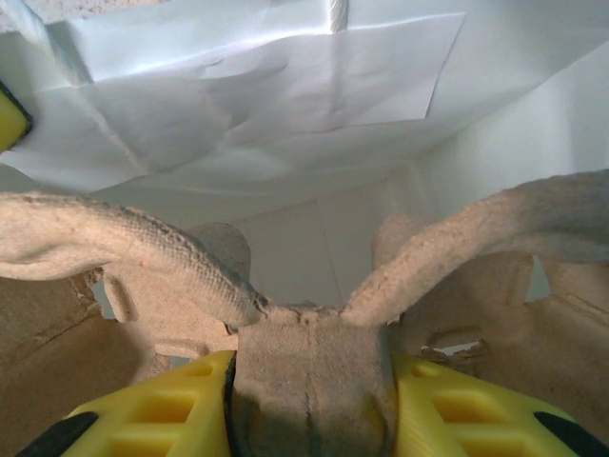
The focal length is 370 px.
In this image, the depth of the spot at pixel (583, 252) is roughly 3.0 in.
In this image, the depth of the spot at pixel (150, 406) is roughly 2.7 in.
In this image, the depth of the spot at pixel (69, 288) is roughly 4.0 in.
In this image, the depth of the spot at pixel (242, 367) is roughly 2.6 in.
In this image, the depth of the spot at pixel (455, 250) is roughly 2.5 in.
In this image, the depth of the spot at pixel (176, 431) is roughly 2.3 in.
